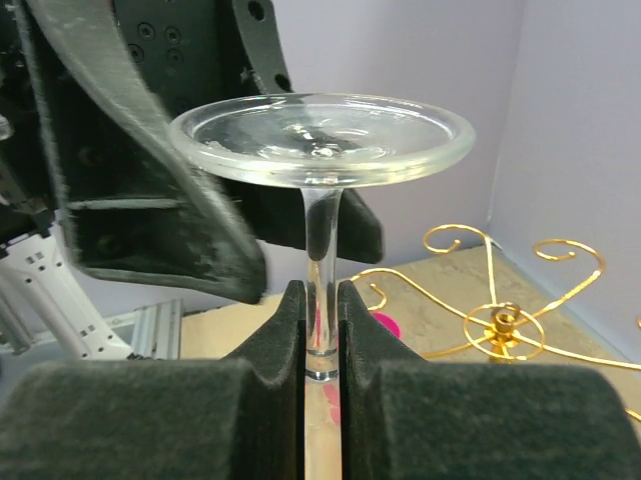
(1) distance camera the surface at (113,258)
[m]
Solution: Approx. 0.131 m.
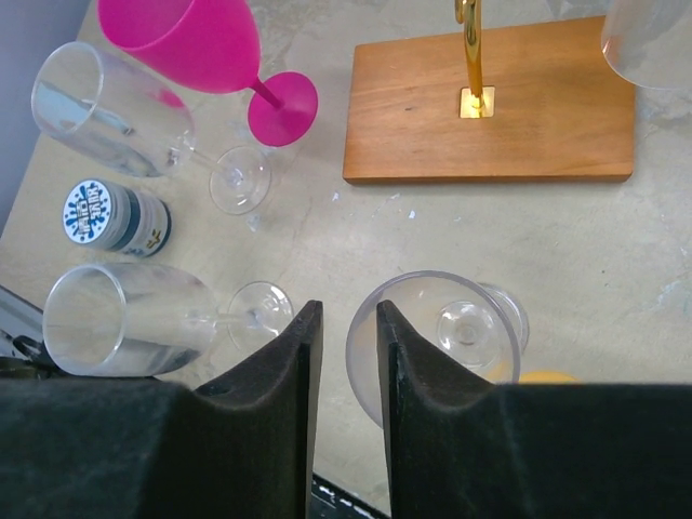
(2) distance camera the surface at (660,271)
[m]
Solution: Approx. 0.290 m.
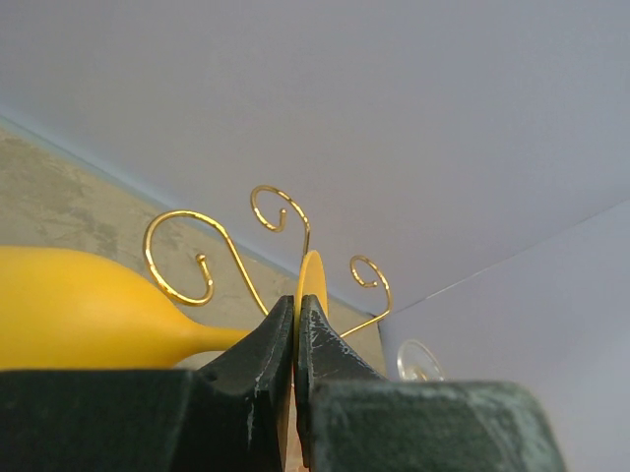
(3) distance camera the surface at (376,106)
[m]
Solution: Approx. 0.568 m.
